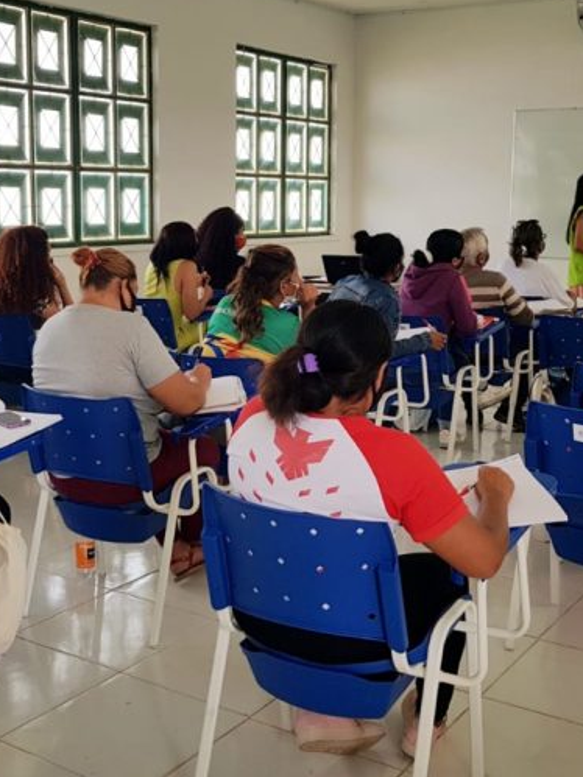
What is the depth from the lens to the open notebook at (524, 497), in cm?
208.0
